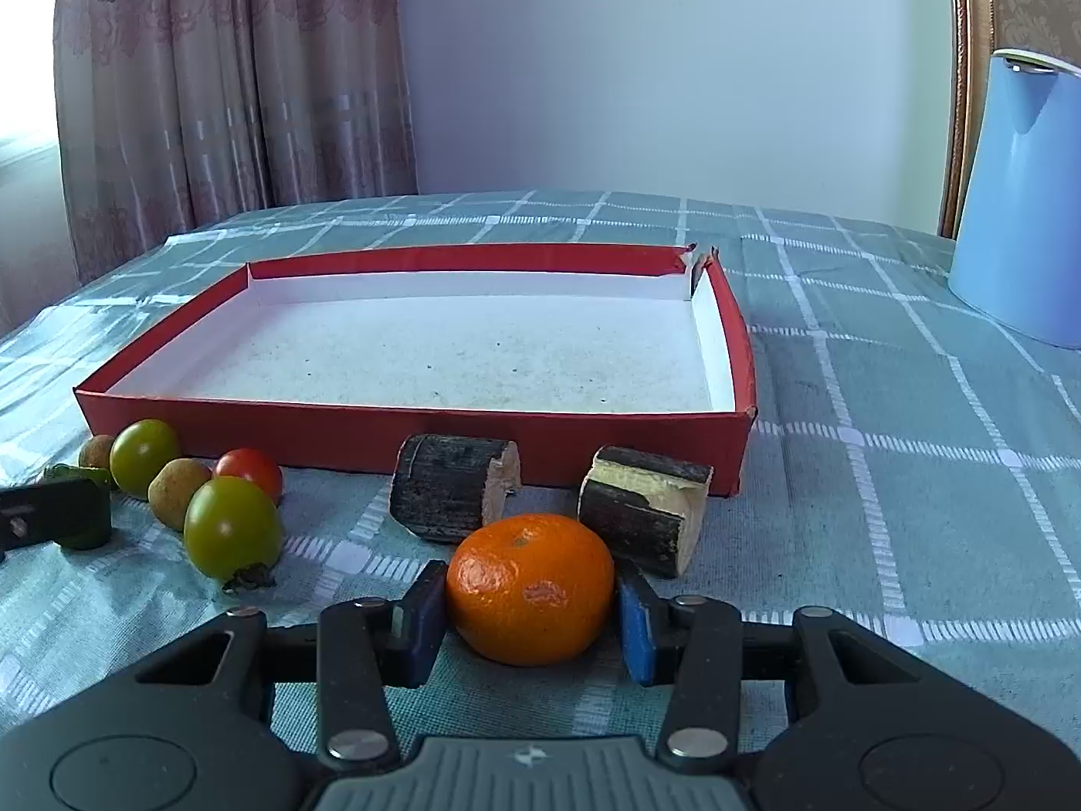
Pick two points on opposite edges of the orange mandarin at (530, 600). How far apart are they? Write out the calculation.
Physical size ≈ 3.7 cm
Opposite edges: (530, 514), (530, 666)
Size in pixels = 666 − 514 = 152 px
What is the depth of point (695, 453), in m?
0.196
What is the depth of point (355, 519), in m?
0.207
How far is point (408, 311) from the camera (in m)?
0.362
